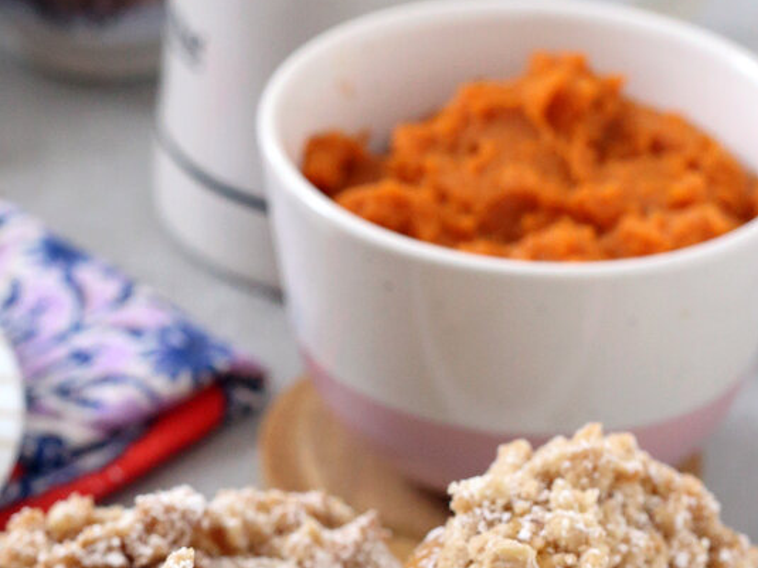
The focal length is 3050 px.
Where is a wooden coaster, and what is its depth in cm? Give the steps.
Location: (349, 466)
Edges: (259, 436), (697, 475)
Size in the image = sqrt((697 - 259)^2 + (475 - 436)^2) = 440 px
True size: about 8.0 cm
Depth = focal length * true size / size in the image = 3050 * 8.0 / 440 = 55.5 cm
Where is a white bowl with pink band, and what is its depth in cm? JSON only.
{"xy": [502, 312], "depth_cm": 50.5}
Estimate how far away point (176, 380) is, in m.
0.570
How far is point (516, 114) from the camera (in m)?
0.544
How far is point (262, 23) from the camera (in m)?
0.582
